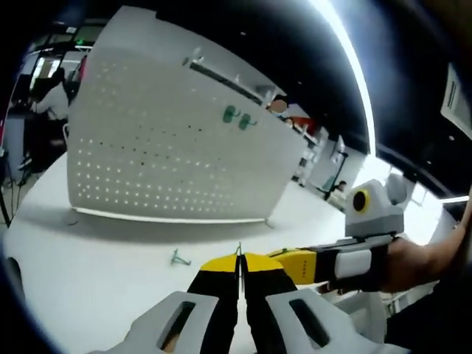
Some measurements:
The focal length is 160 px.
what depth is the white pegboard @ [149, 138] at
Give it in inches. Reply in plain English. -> I'd estimate 10.7 in.
